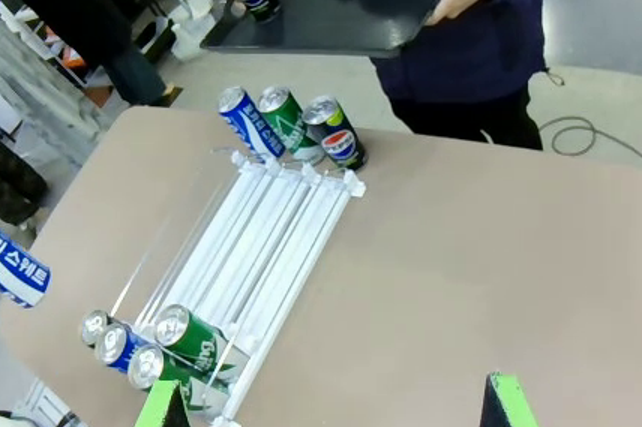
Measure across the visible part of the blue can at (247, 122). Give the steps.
Physical size ~ 12.5 cm
Edges: (225, 90), (270, 155)
Size in the image = sqrt((270 - 225)**2 + (155 - 90)**2) = 79 px
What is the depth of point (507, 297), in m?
0.589
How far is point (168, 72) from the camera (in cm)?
309.0
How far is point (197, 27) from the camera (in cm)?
298.0
